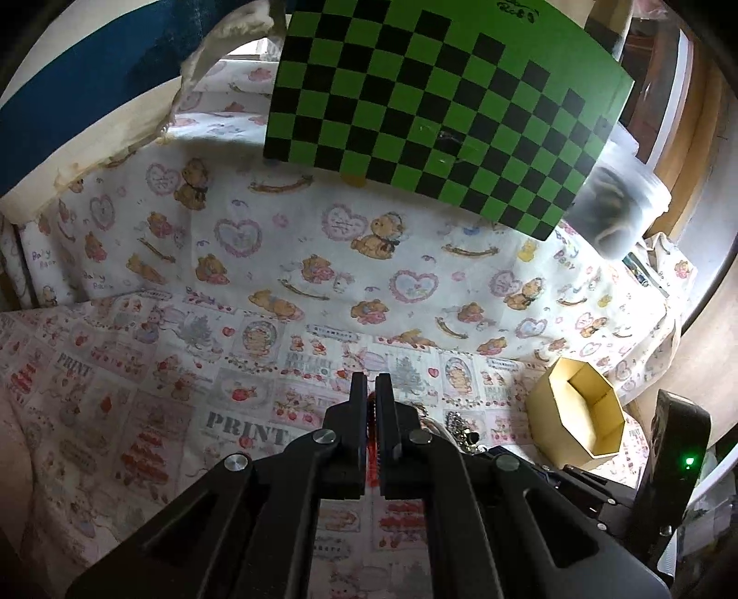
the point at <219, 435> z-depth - 14.7 cm
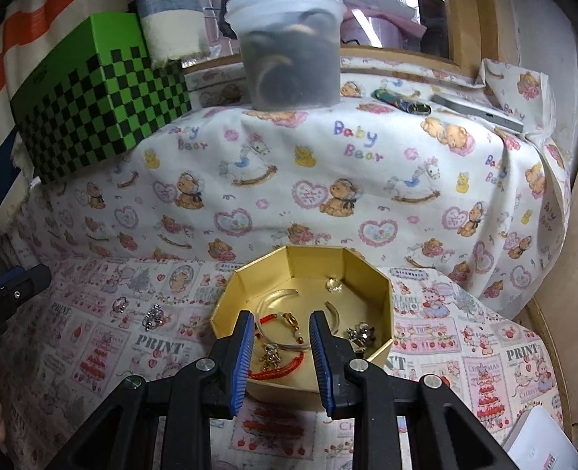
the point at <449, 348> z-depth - 15.3 cm
